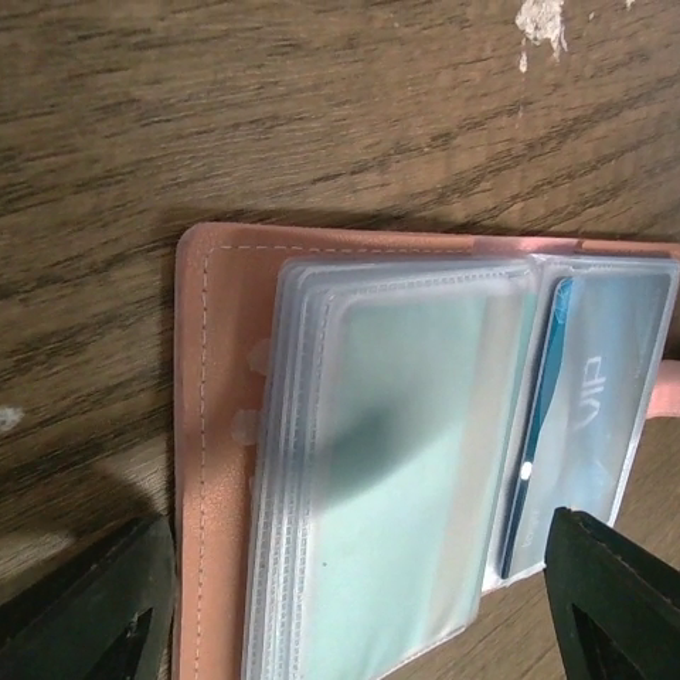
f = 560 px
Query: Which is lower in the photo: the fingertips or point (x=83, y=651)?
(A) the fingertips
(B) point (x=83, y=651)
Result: (B)
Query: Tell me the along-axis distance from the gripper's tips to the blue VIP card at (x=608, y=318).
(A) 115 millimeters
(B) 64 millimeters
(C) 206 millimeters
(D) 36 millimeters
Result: (B)
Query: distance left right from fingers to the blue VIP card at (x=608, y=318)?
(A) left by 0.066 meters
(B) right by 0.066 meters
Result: (B)
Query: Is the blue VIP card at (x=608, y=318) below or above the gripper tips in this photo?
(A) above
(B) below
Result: (A)
